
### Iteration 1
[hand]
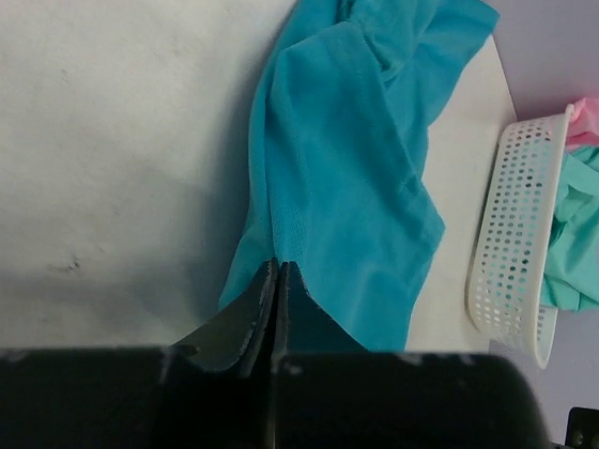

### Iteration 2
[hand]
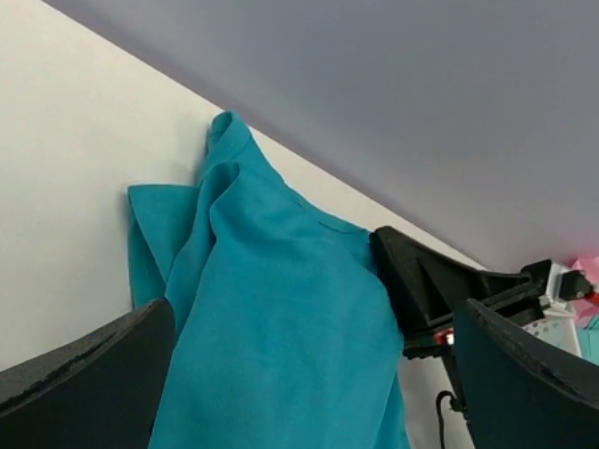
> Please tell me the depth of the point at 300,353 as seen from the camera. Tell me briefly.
The depth is 25.9 cm.
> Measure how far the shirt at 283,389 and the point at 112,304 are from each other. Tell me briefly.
9.0 cm
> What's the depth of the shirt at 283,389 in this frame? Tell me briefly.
Somewhere near 24.4 cm.
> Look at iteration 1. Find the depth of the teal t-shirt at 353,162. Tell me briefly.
Looks like 24.1 cm.
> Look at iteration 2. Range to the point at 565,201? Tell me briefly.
Estimated at 50.7 cm.
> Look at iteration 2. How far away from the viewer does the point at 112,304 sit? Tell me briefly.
About 25.0 cm.
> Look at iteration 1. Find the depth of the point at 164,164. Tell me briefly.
17.3 cm or so.
